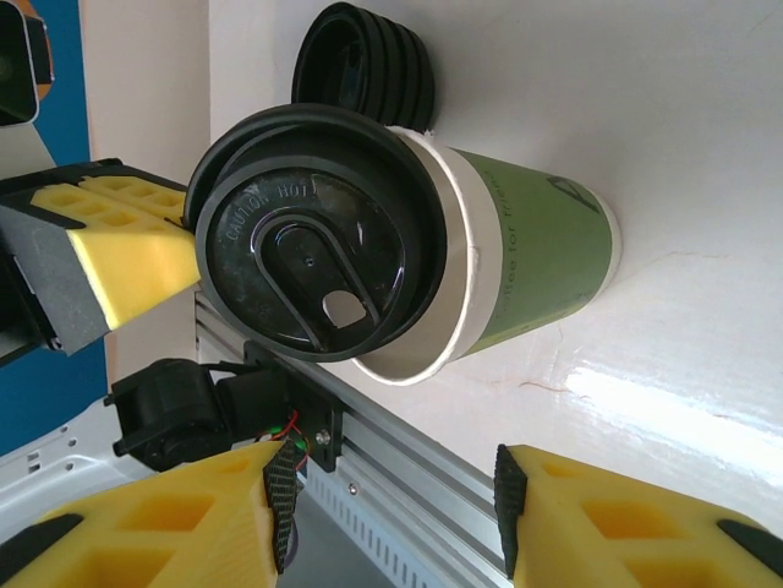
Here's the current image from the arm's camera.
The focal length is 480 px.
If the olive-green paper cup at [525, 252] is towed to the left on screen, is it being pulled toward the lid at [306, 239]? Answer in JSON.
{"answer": "yes"}
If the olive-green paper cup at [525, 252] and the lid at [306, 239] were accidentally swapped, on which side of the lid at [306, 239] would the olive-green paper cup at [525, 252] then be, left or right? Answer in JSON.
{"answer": "left"}
